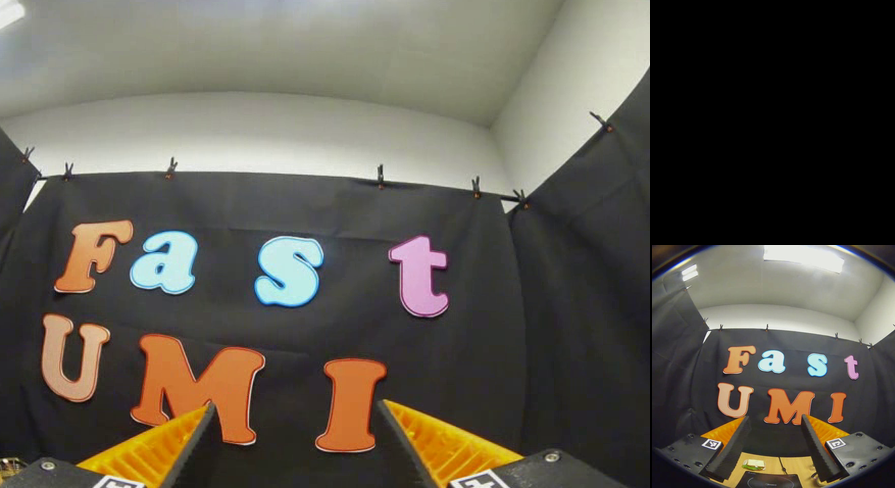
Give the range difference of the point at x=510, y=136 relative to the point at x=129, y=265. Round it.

1.0 m

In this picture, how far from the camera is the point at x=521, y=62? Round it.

1.4 m

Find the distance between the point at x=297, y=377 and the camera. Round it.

0.8 m

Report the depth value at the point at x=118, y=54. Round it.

1.4 m

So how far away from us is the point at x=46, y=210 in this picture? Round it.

0.8 m

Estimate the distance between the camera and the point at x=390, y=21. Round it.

1.4 m

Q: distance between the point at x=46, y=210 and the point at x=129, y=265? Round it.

0.4 m

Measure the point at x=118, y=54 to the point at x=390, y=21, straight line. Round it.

1.7 m

